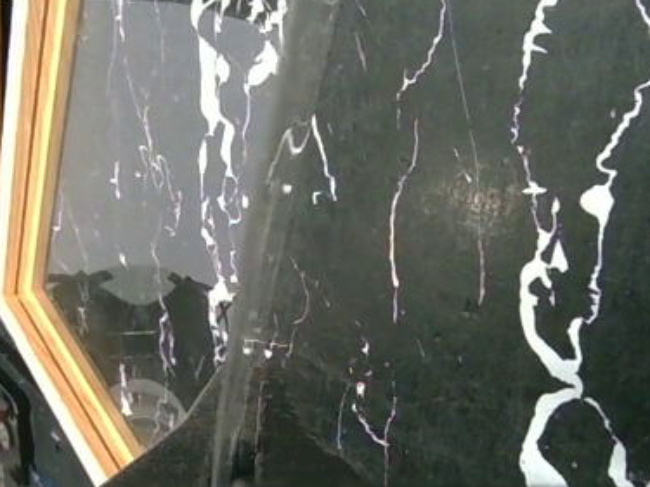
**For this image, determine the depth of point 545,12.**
About 16.1 cm.

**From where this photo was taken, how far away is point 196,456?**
About 9.2 cm.

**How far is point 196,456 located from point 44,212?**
About 30.8 cm.

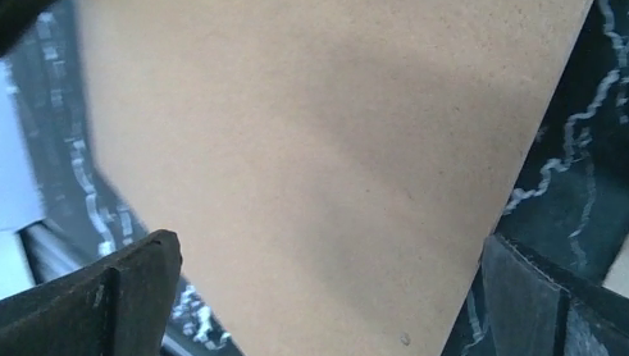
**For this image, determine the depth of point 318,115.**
About 24.4 cm.

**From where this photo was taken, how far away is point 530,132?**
About 17.9 cm.

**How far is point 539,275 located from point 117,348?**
About 8.3 cm.

